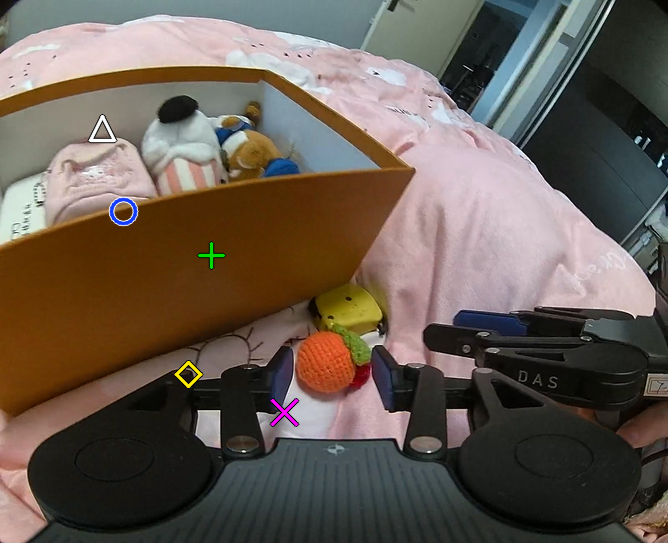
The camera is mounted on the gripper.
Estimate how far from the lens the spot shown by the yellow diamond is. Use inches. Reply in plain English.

I'd estimate 3.6 inches.

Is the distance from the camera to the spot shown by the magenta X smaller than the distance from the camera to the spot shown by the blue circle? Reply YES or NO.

NO

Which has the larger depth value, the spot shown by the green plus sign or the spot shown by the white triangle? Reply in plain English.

The spot shown by the white triangle is further away.

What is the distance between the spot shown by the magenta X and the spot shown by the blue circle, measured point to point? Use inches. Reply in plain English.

Around 6.1 inches.

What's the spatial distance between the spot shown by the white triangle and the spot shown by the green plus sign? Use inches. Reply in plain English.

Roughly 8.3 inches.

